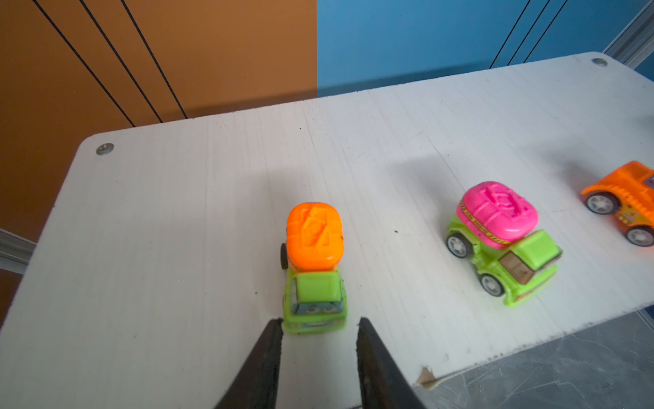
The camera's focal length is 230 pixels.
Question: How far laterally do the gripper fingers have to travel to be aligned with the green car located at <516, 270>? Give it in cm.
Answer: right: 9.0cm

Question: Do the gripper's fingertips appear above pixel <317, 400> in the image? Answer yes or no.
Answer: yes

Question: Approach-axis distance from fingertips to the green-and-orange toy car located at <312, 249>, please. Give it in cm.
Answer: 1.4cm

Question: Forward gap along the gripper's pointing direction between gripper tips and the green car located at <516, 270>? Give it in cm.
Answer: 1.6cm

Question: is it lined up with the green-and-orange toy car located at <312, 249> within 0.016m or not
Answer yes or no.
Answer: no

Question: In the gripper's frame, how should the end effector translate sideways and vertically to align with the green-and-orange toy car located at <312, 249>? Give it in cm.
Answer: left: 0.2cm / up: 2.9cm

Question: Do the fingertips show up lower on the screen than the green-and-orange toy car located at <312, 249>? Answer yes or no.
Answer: yes

